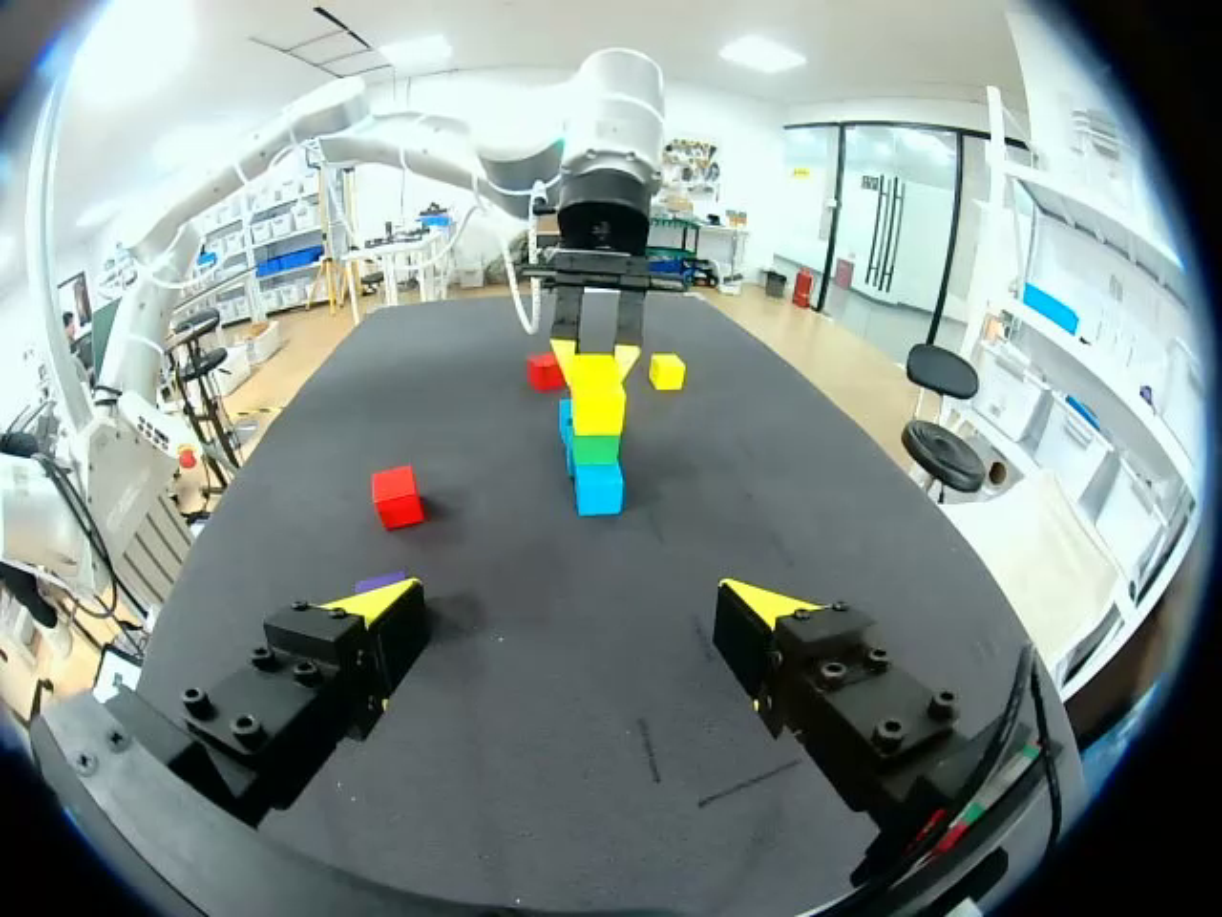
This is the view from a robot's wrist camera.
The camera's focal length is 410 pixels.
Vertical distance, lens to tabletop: 206 mm.
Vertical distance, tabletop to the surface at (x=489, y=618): 0 mm.
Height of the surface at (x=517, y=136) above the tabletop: 271 mm.
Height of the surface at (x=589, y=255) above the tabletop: 153 mm.
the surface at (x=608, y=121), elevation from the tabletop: 279 mm.
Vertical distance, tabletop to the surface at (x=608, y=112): 291 mm.
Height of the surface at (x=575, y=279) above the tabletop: 133 mm.
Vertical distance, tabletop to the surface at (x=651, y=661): 0 mm.
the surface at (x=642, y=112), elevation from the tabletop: 295 mm.
